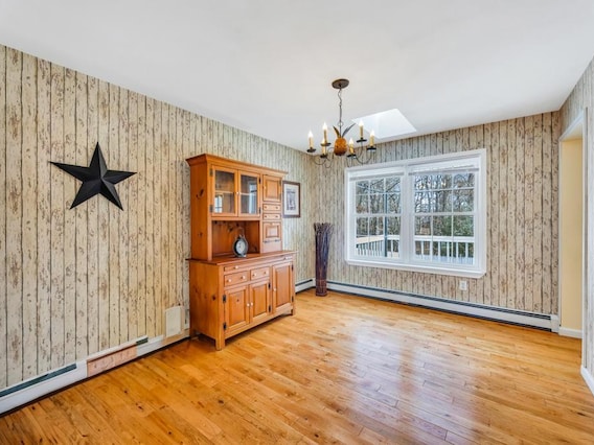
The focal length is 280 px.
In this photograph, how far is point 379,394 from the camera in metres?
2.16

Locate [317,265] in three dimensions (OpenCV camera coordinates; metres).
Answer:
(0.35, 0.76, 4.92)

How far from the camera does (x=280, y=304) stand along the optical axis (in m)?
3.65

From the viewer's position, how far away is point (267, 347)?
2.92m

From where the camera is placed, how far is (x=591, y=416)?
1.92m

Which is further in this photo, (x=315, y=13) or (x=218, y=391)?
(x=218, y=391)

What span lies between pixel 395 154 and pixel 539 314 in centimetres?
271

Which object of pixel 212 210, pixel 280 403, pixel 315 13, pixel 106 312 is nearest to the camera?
pixel 315 13

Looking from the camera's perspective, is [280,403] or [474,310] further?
[474,310]

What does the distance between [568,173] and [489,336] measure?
1.99 metres

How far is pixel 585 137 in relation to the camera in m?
2.37

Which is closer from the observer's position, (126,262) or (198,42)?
(198,42)

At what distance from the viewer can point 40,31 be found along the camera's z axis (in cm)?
180

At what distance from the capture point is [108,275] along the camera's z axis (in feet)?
8.12

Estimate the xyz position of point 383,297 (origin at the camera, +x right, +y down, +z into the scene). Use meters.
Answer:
(1.37, 1.19, 4.51)

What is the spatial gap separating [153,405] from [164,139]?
2401mm

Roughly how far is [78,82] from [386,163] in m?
3.87

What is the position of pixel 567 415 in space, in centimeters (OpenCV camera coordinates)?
(182, 130, 194)

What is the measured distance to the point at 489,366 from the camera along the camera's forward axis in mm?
2571

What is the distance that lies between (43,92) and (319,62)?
7.00 ft

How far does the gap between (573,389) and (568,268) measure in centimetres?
149

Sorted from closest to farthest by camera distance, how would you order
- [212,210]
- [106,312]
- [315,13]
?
[315,13] → [106,312] → [212,210]

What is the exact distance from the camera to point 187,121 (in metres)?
3.12
